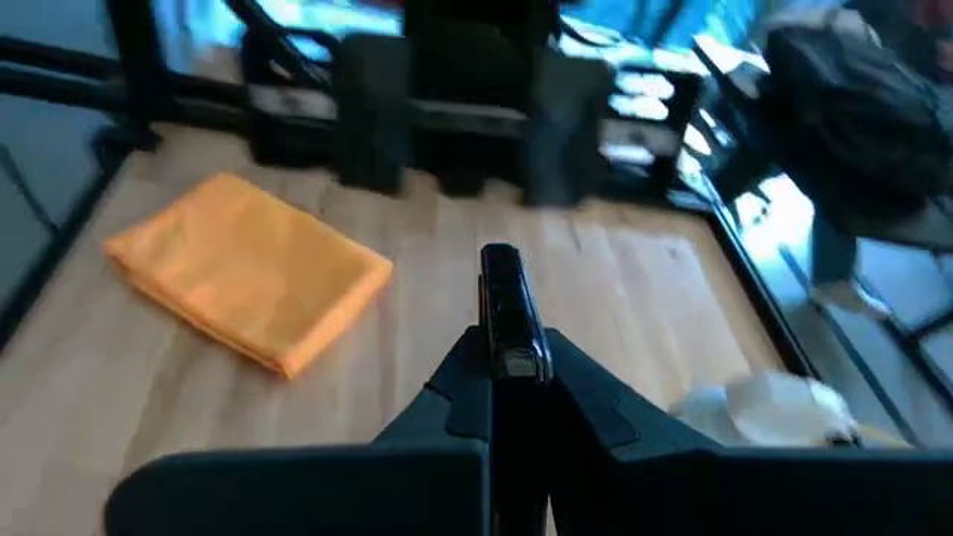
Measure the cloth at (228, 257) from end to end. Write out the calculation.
Real size: about 19.8 cm
Edge pixels: (155, 216), (347, 325)
Size in pixels = sqrt((347 - 155)^2 + (325 - 216)^2) = 221 px
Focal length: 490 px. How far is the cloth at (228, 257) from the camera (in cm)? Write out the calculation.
Depth = focal length * real size / size in pixels = 490 * 19.8 / 221 = 43.9 cm
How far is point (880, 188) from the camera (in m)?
1.00
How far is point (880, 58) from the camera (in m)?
1.10
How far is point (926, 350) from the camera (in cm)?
206.0
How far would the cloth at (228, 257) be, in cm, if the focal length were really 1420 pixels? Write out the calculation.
Depth = focal length * real size / size in pixels = 1420 * 19.8 / 221 = 127.2 cm
